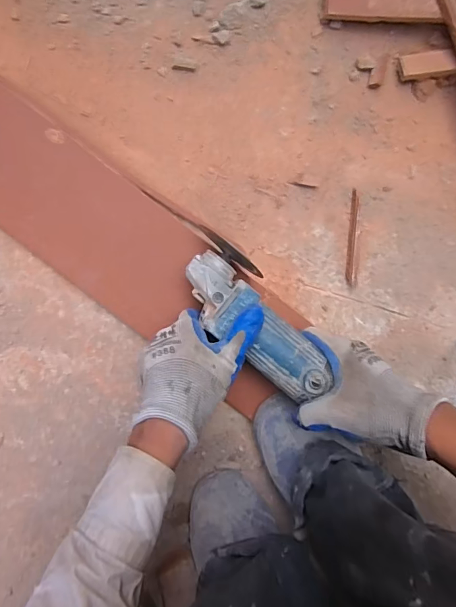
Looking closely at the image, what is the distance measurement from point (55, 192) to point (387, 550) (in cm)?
44.8

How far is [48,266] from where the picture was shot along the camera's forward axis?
1.603 feet

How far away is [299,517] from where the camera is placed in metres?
0.454

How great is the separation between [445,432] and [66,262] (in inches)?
16.58

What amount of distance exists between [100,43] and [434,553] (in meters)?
0.560

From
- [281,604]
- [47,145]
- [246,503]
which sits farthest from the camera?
[246,503]

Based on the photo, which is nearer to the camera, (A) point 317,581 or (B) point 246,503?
(A) point 317,581

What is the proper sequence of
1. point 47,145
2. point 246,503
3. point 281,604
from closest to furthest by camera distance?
point 281,604
point 47,145
point 246,503

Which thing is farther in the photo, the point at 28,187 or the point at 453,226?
the point at 453,226

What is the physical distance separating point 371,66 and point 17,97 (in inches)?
17.01

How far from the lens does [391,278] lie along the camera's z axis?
1.772 feet

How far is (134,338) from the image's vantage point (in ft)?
1.675

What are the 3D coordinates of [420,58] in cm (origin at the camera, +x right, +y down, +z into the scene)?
(23.3, -30.1, 50.1)

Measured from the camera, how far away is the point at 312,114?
51.0 cm

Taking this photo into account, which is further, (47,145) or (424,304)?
(424,304)

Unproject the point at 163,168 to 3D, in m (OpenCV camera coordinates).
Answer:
(-0.079, -0.168, 0.495)

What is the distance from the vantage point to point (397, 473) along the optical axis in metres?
0.565

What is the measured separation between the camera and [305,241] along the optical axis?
20.54 inches

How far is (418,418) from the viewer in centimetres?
40.2

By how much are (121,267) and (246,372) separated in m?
0.192

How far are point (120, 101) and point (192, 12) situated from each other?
141mm

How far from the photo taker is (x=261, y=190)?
0.511 metres

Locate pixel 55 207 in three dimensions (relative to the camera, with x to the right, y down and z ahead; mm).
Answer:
(-206, -116, 471)
